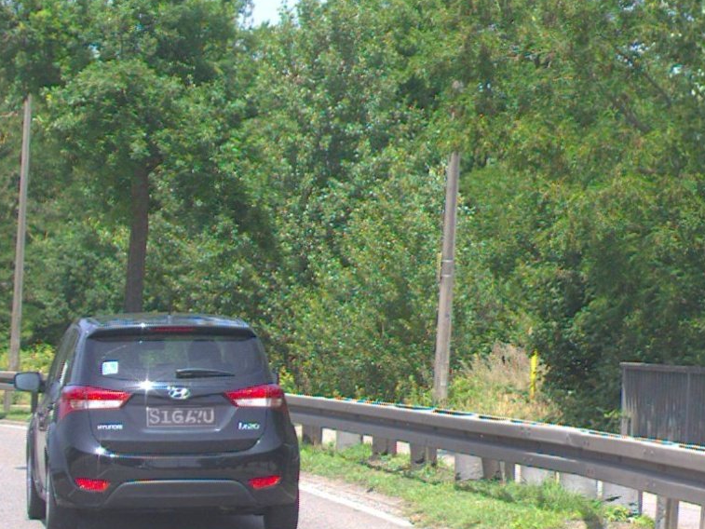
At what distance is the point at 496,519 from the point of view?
22.4m

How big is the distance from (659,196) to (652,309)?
4.71 metres

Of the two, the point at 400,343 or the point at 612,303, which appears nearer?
the point at 612,303

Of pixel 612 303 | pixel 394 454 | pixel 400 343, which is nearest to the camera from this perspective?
pixel 394 454

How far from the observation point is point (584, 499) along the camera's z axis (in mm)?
22762

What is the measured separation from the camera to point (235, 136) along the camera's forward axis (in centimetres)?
4659

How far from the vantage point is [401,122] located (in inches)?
2368

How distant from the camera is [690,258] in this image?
34.5m

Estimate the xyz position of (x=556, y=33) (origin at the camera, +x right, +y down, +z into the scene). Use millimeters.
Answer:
(2116, -2380, 33102)

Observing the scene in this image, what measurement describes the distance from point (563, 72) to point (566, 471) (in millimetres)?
10532

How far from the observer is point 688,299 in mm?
33773

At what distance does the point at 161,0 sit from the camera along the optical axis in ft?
154

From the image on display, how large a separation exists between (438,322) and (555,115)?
20.4 meters

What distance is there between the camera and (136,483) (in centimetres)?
2138

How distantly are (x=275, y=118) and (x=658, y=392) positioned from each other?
62.6ft

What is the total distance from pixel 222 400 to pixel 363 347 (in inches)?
1356

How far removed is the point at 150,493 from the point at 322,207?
123ft

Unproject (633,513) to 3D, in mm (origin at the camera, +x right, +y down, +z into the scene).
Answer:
(1891, 1666, 21377)

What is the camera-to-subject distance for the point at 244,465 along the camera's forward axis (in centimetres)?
2145

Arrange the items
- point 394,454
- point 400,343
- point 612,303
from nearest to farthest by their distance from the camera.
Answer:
1. point 394,454
2. point 612,303
3. point 400,343

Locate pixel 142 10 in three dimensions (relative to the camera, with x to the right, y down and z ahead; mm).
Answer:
(-3165, -3785, 48233)

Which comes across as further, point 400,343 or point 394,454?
point 400,343
